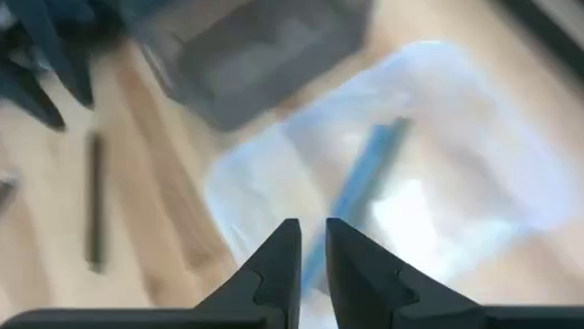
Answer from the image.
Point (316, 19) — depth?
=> 14.7 in
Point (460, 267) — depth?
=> 11.2 in
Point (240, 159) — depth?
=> 13.4 in
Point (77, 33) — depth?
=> 8.7 in
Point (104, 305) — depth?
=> 12.6 in
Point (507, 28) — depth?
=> 13.3 in
